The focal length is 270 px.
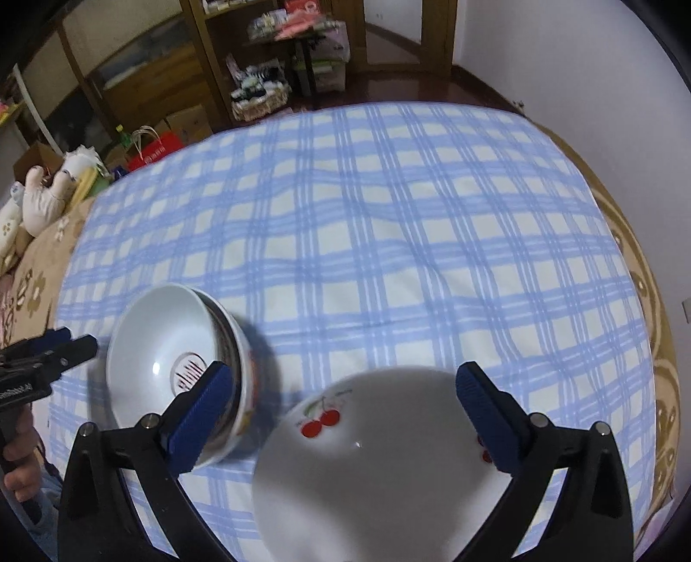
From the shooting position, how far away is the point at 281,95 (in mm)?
982

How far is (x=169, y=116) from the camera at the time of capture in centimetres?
88.9

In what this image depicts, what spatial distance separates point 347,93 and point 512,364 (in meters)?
1.631

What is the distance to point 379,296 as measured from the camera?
208 millimetres

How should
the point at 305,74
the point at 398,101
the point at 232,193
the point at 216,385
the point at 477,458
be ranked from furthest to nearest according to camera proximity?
the point at 398,101
the point at 305,74
the point at 232,193
the point at 477,458
the point at 216,385

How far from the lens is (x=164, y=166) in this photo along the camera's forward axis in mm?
350

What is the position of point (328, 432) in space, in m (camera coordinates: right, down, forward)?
(-0.011, 0.097, 0.160)

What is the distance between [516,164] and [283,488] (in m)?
0.411

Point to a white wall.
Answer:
(583, 65)

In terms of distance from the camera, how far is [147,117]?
35.79 inches

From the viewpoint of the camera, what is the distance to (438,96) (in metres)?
1.261

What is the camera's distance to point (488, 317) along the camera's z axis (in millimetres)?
187

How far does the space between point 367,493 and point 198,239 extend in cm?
29.1

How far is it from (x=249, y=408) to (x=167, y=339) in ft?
0.310

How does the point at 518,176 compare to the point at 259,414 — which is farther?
the point at 518,176

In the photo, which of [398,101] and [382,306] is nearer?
[382,306]

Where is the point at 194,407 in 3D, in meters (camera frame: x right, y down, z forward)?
(-0.049, 0.039, 0.070)

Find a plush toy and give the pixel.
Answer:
[39, 199]

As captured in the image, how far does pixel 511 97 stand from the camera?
1.029 metres
